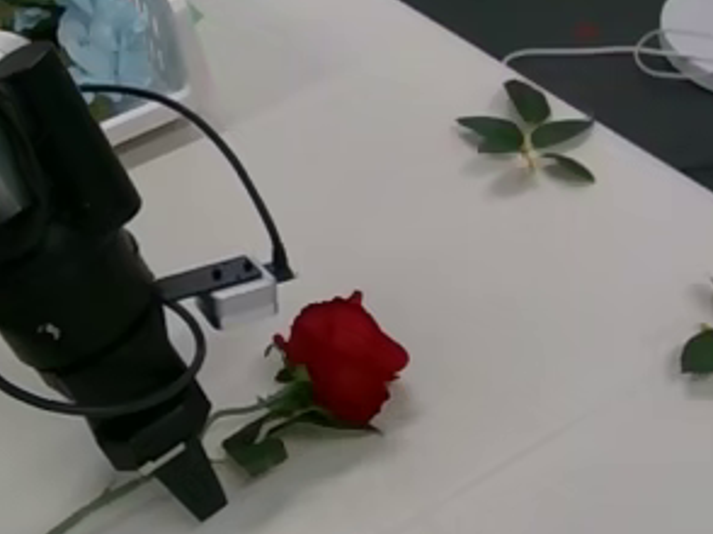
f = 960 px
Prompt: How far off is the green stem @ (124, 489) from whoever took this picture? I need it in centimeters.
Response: 60.0 centimetres

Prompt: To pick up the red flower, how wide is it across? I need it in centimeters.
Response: 7.5 centimetres

